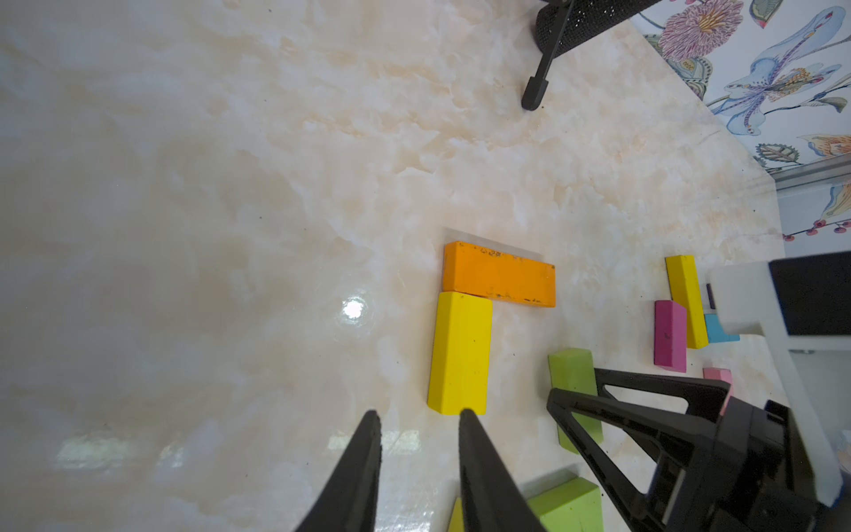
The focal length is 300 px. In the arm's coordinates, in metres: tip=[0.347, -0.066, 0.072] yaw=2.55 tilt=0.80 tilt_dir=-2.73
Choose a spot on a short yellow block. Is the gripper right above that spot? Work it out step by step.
Short yellow block: pixel (459, 352)
Where the gripper would land: (361, 389)
Gap right in the picture ≈ 0.050 m
Gap up in the picture ≈ 0.015 m
Picture right, in the arm's axes = (cos(yaw), sin(yaw)) = (cos(2.55), sin(2.55)) = (-0.830, 0.558)
Picture up, in the arm's axes = (-sin(yaw), cos(yaw)) = (-0.558, -0.830)
Move = gap right · picture right + gap up · picture up = 0.050 · (-0.830, 0.558) + 0.015 · (-0.558, -0.830) = (-0.050, 0.015) m
Goal = tip + move = (0.347, -0.066) + (-0.050, 0.015) = (0.297, -0.051) m
Distance to move = √((-0.050)² + 0.015²) = 0.052 m
Lined up (within 0.02 m)? 0.052 ≥ 0.02, so no
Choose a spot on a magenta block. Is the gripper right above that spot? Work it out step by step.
Magenta block: pixel (669, 333)
Where the gripper would land: (361, 389)
Gap right in the picture ≈ 0.296 m
Gap up in the picture ≈ 0.019 m
Picture right, in the arm's axes = (cos(yaw), sin(yaw)) = (cos(2.55), sin(2.55)) = (-0.830, 0.558)
Picture up, in the arm's axes = (-sin(yaw), cos(yaw)) = (-0.558, -0.830)
Move = gap right · picture right + gap up · picture up = 0.296 · (-0.830, 0.558) + 0.019 · (-0.558, -0.830) = (-0.256, 0.149) m
Goal = tip + move = (0.347, -0.066) + (-0.256, 0.149) = (0.091, 0.083) m
Distance to move = √((-0.256)² + 0.149²) = 0.296 m
Lined up (within 0.02 m)? 0.296 ≥ 0.02, so no
